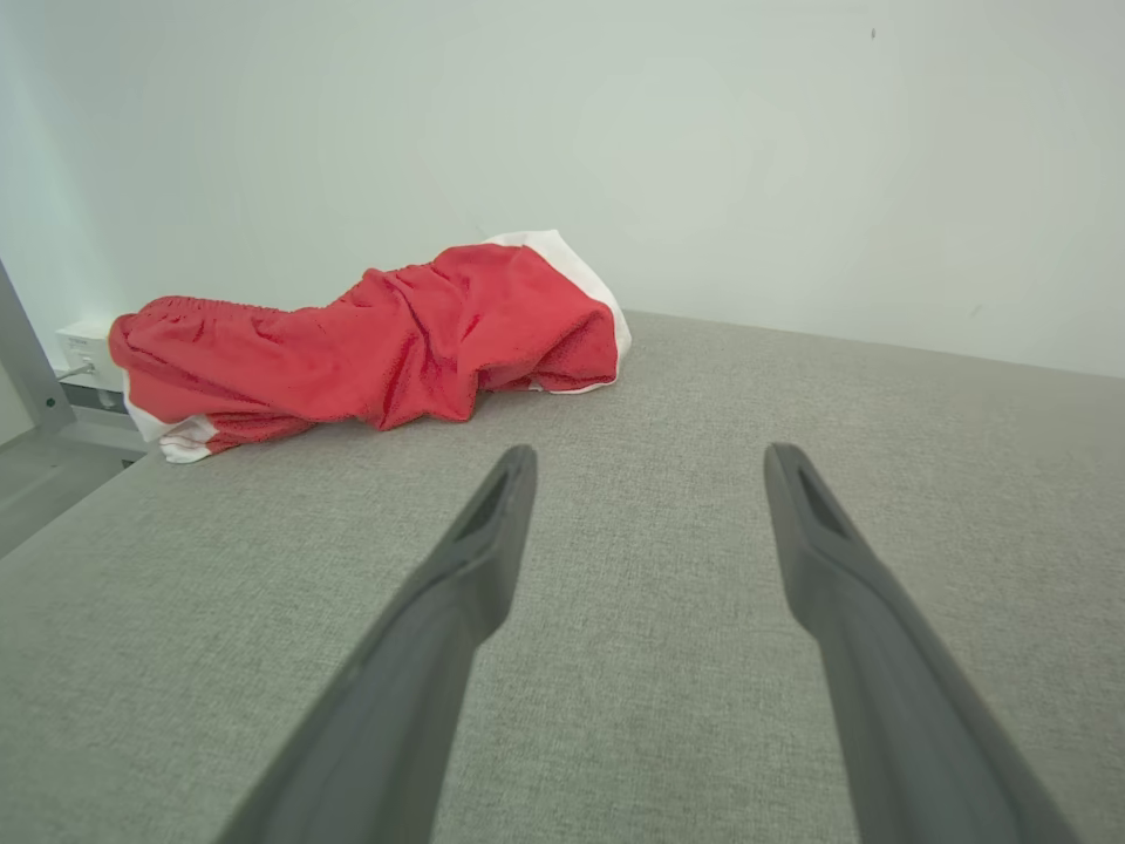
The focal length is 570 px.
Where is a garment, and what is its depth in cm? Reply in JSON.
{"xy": [375, 340], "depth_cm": 30.9}
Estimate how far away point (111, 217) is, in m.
0.72
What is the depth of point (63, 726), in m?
0.18
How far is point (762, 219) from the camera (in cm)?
60.7
